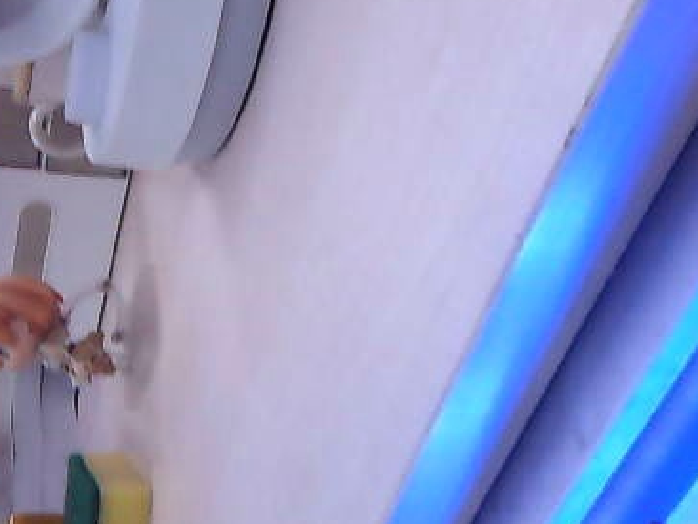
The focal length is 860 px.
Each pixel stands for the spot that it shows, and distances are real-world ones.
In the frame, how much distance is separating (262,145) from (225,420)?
0.108m

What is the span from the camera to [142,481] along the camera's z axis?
0.471 metres

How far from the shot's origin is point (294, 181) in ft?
0.947

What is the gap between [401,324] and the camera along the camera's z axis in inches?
8.19

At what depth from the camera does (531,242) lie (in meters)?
0.164

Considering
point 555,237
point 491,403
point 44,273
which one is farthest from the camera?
point 44,273

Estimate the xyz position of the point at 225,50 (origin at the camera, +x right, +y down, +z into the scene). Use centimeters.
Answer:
(-4.7, -8.0, 32.6)

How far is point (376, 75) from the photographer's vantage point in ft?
0.762

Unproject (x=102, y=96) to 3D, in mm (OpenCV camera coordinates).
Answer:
(-102, -69, 360)

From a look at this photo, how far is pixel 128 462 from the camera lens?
51.8 cm

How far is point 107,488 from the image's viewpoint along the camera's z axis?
1.501ft

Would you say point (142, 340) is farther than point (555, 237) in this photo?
Yes

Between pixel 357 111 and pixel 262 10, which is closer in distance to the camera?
pixel 357 111

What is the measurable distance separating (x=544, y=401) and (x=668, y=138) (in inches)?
2.73

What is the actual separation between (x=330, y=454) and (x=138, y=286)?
33.2cm

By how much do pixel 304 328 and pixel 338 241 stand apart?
35 mm

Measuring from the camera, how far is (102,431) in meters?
0.635

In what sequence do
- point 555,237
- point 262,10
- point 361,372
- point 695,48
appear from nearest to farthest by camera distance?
point 695,48 → point 555,237 → point 361,372 → point 262,10

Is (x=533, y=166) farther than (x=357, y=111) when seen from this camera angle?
No

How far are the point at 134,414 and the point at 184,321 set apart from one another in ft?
0.414

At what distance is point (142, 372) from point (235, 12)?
264 millimetres

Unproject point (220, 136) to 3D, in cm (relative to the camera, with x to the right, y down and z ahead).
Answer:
(-5.4, -5.3, 36.4)

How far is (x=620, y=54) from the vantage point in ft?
0.466
